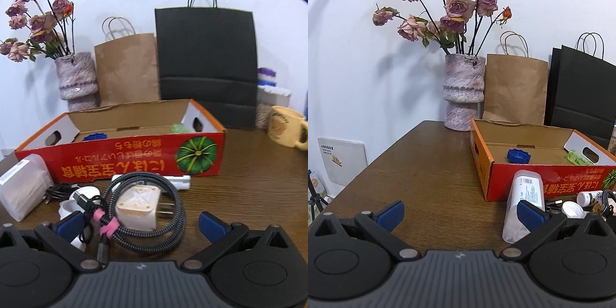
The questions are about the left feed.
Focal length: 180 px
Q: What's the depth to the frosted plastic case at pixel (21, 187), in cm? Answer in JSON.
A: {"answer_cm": 18.0}
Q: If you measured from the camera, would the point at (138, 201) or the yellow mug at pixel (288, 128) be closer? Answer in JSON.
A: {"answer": "point at (138, 201)"}
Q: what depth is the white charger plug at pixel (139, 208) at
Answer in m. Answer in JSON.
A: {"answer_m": 0.163}
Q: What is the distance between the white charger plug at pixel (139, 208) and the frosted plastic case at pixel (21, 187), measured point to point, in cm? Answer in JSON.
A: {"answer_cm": 16.2}
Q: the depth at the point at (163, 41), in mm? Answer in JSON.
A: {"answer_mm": 380}
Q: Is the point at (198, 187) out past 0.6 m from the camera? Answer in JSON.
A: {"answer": false}
